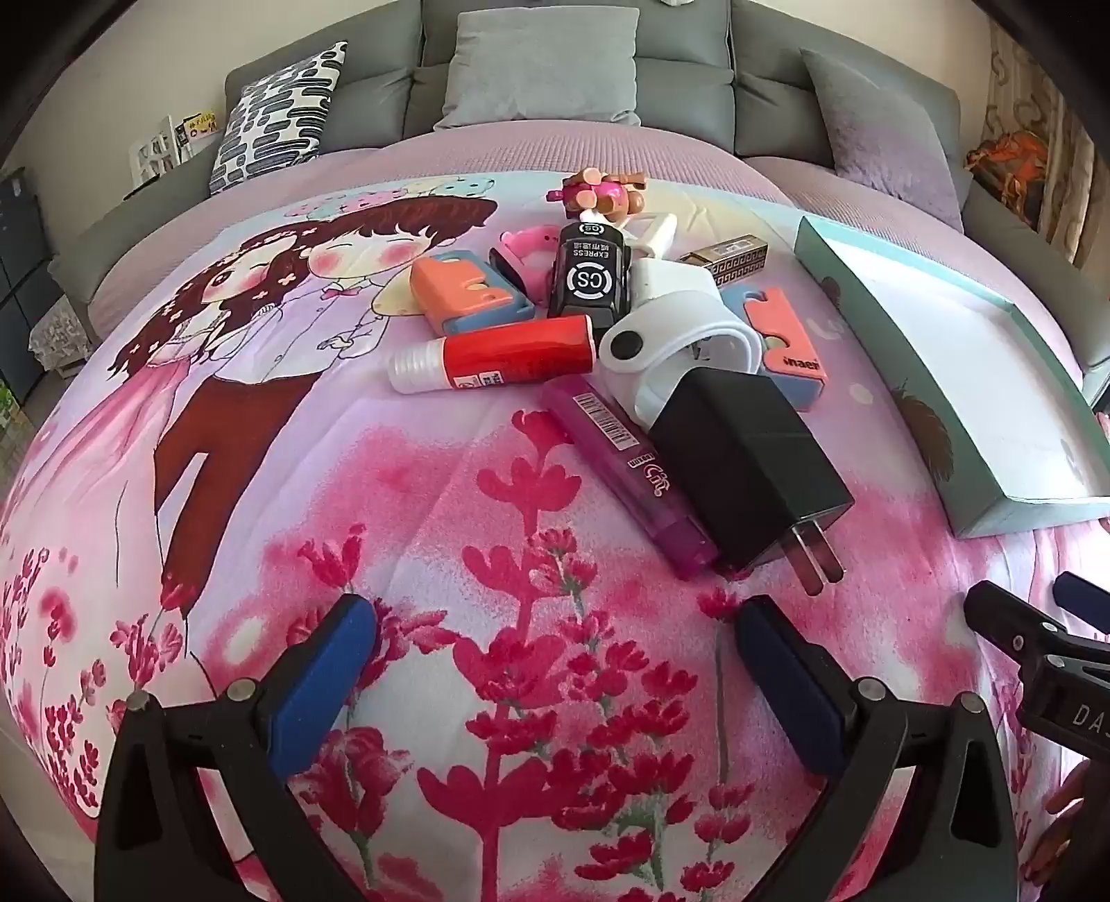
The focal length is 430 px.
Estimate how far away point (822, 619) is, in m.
0.100
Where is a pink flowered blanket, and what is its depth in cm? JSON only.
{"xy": [556, 693], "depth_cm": 9.2}
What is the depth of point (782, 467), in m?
0.096
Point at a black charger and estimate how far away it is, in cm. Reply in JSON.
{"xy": [748, 465], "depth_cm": 9.7}
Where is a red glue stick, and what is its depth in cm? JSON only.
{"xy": [513, 349], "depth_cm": 14.1}
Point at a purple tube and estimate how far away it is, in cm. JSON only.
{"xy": [625, 472], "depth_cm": 12.4}
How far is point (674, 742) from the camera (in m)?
0.084
